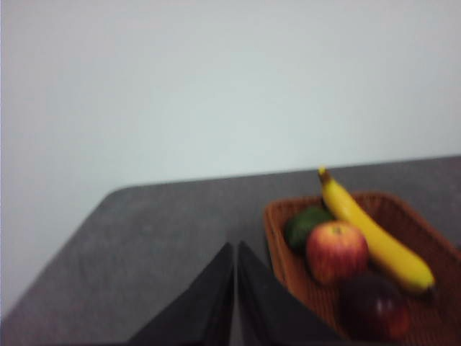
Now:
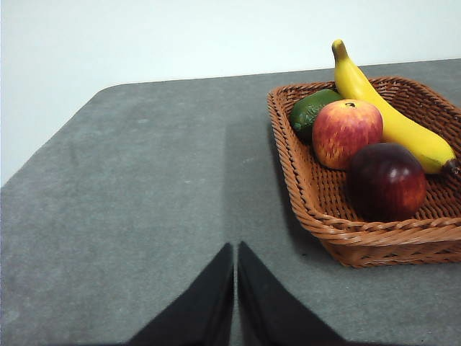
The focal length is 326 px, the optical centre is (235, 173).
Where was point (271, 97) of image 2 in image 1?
[267, 214]
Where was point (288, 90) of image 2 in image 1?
[282, 205]
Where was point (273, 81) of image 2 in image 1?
[269, 182]
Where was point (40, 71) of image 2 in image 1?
[54, 177]
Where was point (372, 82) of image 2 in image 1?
[357, 199]
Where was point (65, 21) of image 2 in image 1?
[81, 135]
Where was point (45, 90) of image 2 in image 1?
[56, 193]
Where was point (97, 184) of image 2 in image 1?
[105, 302]
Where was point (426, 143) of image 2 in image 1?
[407, 267]
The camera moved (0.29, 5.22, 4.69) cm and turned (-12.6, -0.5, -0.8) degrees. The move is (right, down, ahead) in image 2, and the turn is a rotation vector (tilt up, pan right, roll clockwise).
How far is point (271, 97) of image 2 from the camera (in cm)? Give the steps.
In image 1: (267, 214)
Lens distortion: small
Corrected for the turn = (267, 214) rotated by (12.6, 0.5, 0.8) degrees = (270, 142)
Shift in y = 142 - 97 = 45 px
Pixels from centre = 142 - 173 = -31 px
Depth = (focal length * move down - pixels from centre * move ahead) / shift = (326 * 5.22 - (-31) * 4.69) / 45 = (1701.72 - (-145.39)) / 45 = 1847.11 / 45 = 41.0 cm
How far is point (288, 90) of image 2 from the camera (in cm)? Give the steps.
In image 1: (282, 205)
Lens distortion: small
Corrected for the turn = (282, 205) rotated by (12.6, 0.5, 0.8) degrees = (285, 134)
Shift in y = 134 - 90 = 44 px
Pixels from centre = 134 - 173 = -39 px
Depth = (focal length * move down - pixels from centre * move ahead) / shift = (326 * 5.22 - (-39) * 4.69) / 44 = (1701.72 - (-182.91)) / 44 = 1884.63 / 44 = 42.8 cm
